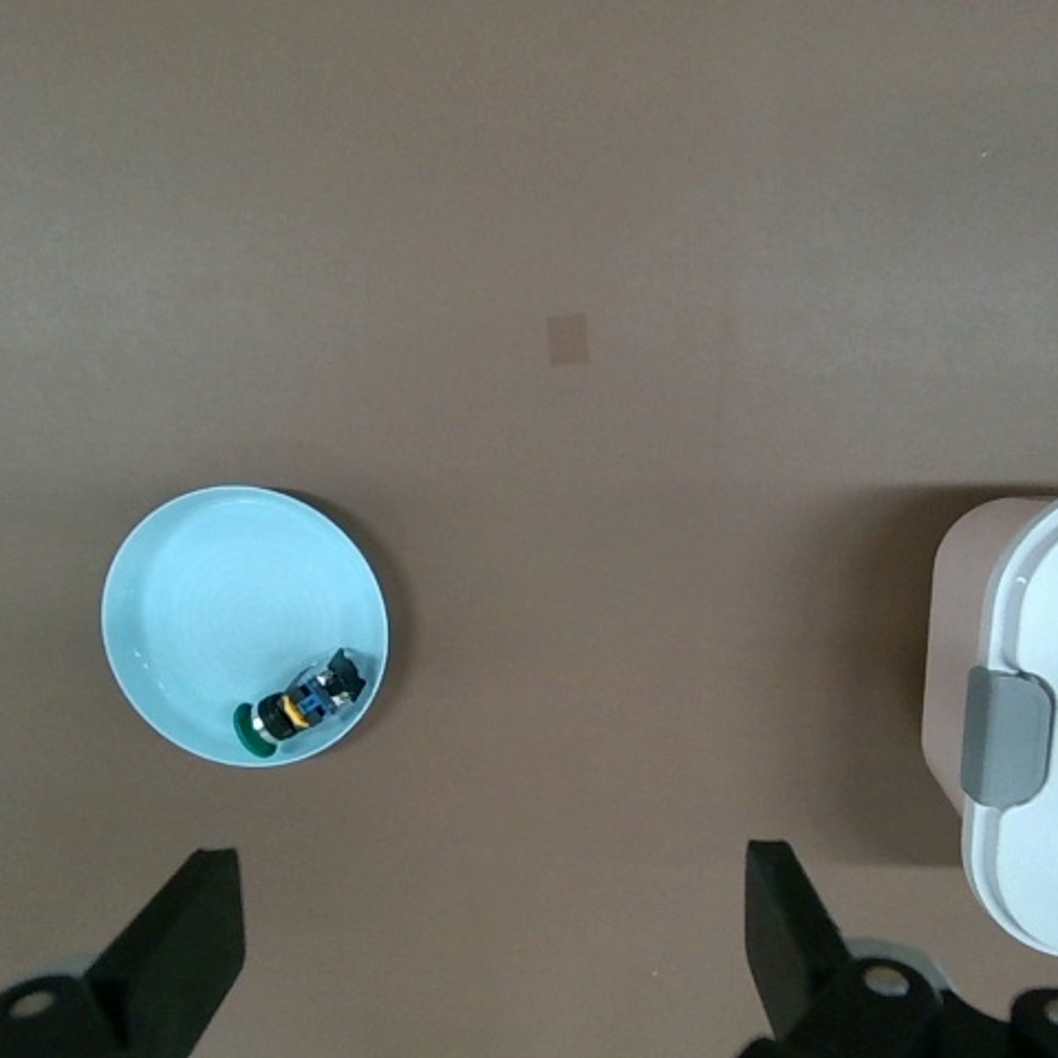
In reality, the light blue plate is 18 centimeters wide.
The light blue plate appears at a camera distance of 56 centimeters.
